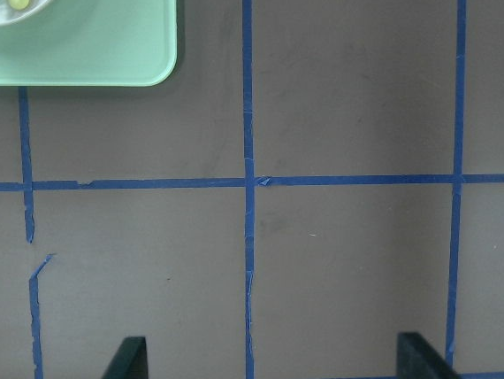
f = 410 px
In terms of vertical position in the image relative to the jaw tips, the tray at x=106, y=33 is further up.
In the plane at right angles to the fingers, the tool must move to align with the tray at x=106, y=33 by 156 mm left and 202 mm up.
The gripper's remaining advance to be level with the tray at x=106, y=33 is 299 mm.
